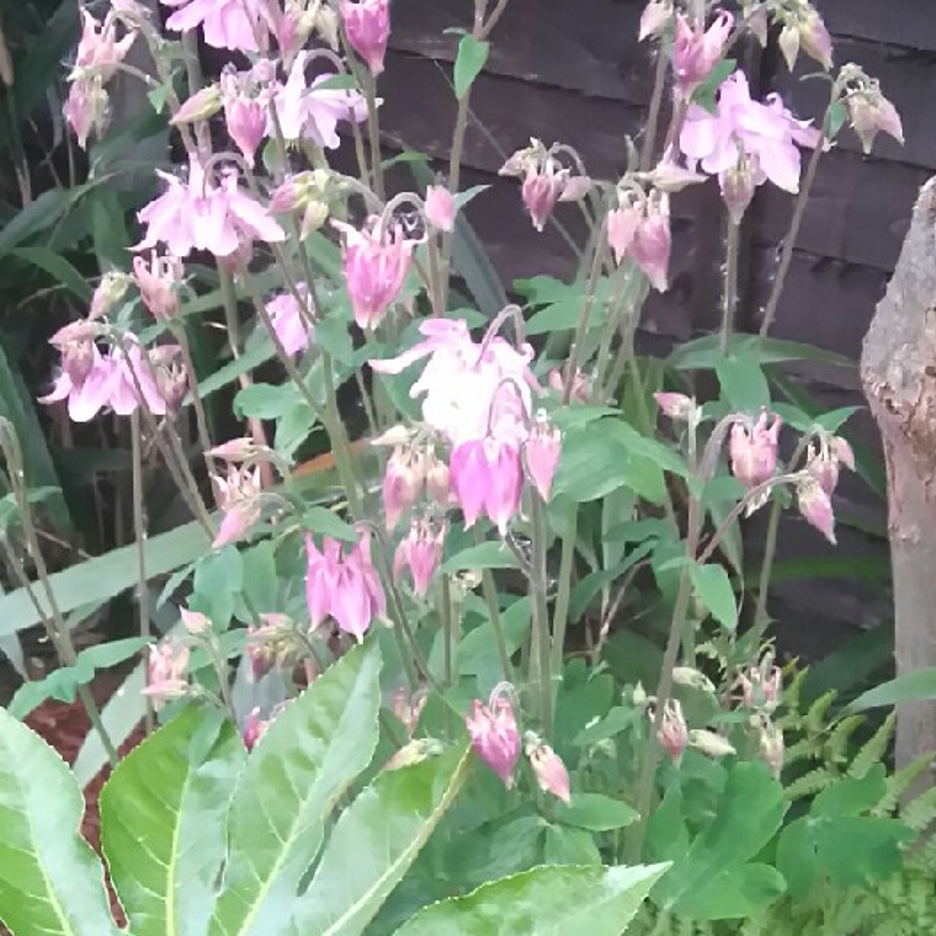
Operator: How wide is the pink aquilegia flower located at (746, 143) where the fingers would close on it?
Robot: Somewhere near 50 millimeters.
Operator: In the actual world, the pink aquilegia flower located at (746, 143) is how far from the flower stem located at (730, 283)?
Robot: About 60 millimeters.
Operator: What distance separates the flower stem located at (730, 283) from the camera?
Robot: 906 millimeters.
Operator: Which would the camera see as farther away: the large green leaf located at (258, 924) or the pink aquilegia flower located at (746, 143)?
Robot: The pink aquilegia flower.
